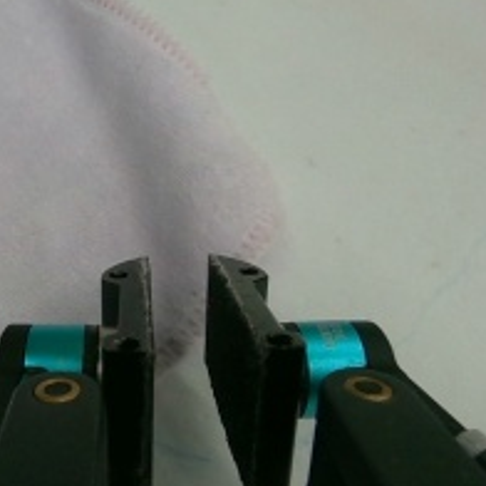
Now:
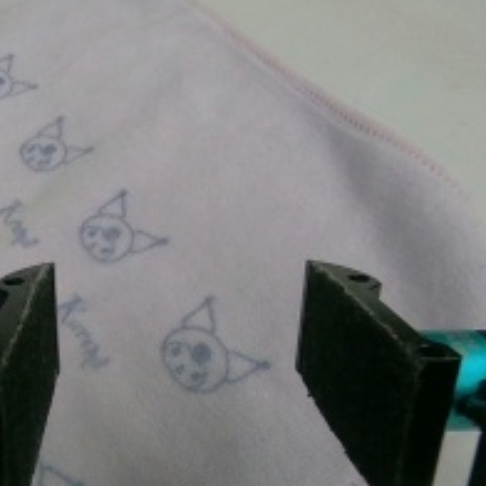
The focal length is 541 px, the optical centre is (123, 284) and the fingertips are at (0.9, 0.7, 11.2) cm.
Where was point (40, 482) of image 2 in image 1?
out of view
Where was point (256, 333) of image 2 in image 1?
out of view
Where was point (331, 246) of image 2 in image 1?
[56, 150]
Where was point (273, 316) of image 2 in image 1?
out of view
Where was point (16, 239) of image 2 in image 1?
out of view
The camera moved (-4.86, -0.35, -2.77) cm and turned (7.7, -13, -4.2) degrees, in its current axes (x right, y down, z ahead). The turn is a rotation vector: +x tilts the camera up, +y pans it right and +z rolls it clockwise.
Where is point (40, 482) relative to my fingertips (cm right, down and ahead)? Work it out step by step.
In image 1: out of view, so can't triangulate
Depth by eye: about 13.9 cm
Right of the camera = (x - centre x) * depth / focal length = (40 - 123) * 13.9 / 541 = -2.1 cm
Down from the camera = (y - centre y) * depth / focal length = (482 - 284) * 13.9 / 541 = 5.1 cm
From the fingertips = (right, down, depth) - fingertips = (-2.1, 5.1, 13.9) - (0.9, 0.7, 11.2) = (-3.0, 4.4, 2.7) cm
If I closed now, would that point be between the fingertips? no
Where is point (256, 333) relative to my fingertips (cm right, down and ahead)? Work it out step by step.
In image 1: out of view, so can't triangulate
Depth by eye: about 15.6 cm
Right of the camera = (x - centre x) * depth / focal length = (256 - 123) * 15.6 / 541 = 3.8 cm
Down from the camera = (y - centre y) * depth / focal length = (333 - 284) * 15.6 / 541 = 1.4 cm
From the fingertips = (right, down, depth) - fingertips = (3.8, 1.4, 15.6) - (0.9, 0.7, 11.2) = (2.9, 0.7, 4.4) cm
If I closed now, would that point be between the fingertips? no
